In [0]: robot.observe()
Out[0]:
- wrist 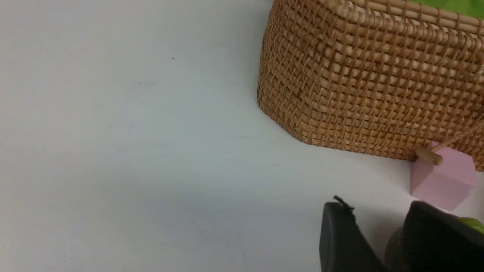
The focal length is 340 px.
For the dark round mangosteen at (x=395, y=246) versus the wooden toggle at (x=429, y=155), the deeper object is the wooden toggle.
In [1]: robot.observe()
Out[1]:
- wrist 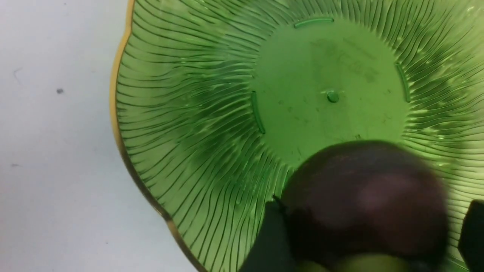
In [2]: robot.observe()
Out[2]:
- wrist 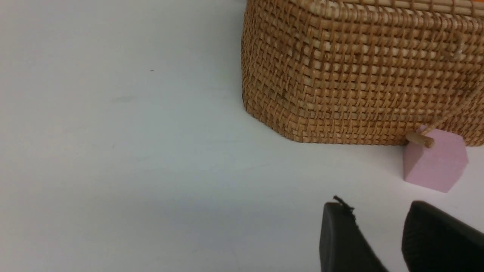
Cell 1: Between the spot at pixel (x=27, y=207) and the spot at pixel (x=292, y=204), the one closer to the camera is the spot at pixel (x=292, y=204).
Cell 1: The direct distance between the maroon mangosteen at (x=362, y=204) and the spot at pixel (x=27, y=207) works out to 186mm.
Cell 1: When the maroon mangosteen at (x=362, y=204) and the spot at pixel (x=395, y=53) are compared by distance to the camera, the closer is the maroon mangosteen at (x=362, y=204).
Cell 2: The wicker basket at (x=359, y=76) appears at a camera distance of 256mm.
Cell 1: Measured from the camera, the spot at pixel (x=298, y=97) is 229mm away.
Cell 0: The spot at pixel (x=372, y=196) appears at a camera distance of 282mm.
